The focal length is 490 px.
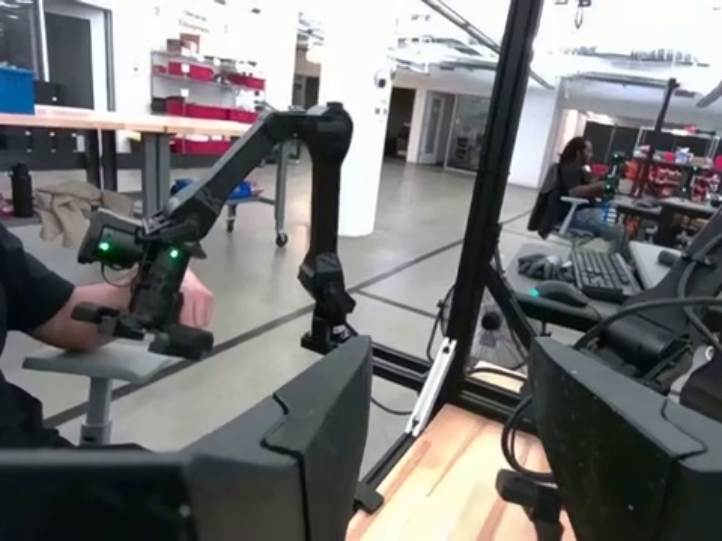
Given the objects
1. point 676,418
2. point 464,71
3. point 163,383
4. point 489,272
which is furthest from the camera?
point 464,71

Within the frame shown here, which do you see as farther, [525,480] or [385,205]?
[385,205]

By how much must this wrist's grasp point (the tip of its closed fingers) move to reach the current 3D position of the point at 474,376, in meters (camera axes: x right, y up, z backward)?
(0.181, -0.169, -0.744)

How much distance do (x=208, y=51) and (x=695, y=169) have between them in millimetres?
4958

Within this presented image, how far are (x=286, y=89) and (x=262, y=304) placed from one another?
3246mm

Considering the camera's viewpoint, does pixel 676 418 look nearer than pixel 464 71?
Yes

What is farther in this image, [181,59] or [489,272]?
[181,59]

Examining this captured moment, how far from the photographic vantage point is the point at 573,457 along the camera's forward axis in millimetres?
80

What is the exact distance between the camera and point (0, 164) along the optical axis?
400.7 cm

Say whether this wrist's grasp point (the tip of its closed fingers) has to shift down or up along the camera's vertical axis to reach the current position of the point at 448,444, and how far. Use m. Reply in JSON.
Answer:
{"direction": "down", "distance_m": 0.224}

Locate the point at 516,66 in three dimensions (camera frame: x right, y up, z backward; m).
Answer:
(0.198, 0.259, -0.605)

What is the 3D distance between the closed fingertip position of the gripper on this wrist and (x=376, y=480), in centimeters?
54.1

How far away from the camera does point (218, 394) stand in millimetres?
2349

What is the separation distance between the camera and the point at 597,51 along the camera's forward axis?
5.124 metres

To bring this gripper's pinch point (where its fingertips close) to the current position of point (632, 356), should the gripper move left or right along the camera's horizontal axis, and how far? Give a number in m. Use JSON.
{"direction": "right", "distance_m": 0.228}

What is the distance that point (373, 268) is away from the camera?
14.496ft

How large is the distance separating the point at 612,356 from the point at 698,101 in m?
5.923

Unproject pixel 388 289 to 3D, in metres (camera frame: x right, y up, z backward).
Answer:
(0.232, -0.153, -3.943)

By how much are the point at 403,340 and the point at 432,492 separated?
249.9 centimetres

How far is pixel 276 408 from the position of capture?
0.072m

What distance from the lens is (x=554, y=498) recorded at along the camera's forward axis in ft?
1.426

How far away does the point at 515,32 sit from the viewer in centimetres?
59.3

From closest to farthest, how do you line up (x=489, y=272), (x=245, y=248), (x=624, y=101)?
1. (x=489, y=272)
2. (x=245, y=248)
3. (x=624, y=101)

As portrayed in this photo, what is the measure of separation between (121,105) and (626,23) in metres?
5.339

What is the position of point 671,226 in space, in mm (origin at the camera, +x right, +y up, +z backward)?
(2168, 310, -3215)

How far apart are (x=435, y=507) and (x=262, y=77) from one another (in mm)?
5724

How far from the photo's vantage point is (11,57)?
4.662m
